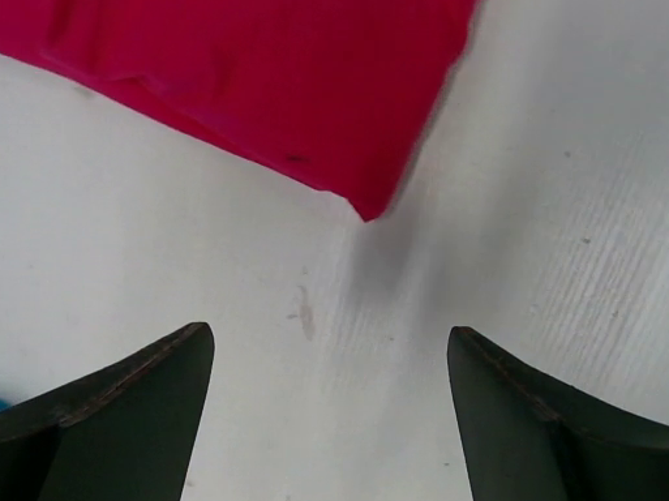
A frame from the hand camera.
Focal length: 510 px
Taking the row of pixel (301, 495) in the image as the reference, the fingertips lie above it.
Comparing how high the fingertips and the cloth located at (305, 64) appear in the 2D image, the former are lower.
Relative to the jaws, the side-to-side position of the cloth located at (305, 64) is 12 mm left.
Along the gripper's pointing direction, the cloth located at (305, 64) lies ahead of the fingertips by 117 mm.
